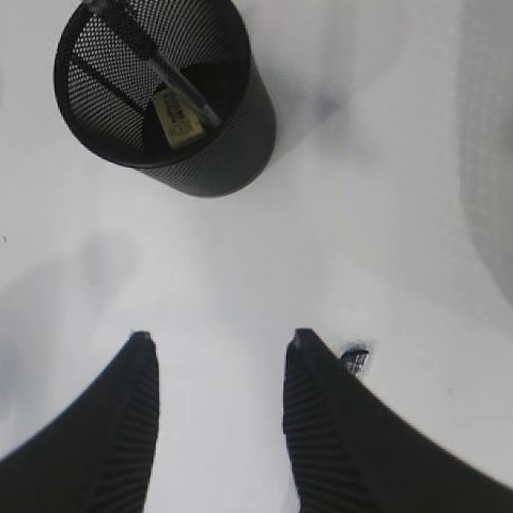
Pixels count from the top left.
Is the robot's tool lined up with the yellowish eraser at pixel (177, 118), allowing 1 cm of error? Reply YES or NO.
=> NO
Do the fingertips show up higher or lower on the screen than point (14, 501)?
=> higher
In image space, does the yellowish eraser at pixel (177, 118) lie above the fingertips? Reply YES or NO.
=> YES
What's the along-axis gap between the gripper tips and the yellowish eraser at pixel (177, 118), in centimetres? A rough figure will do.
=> 20
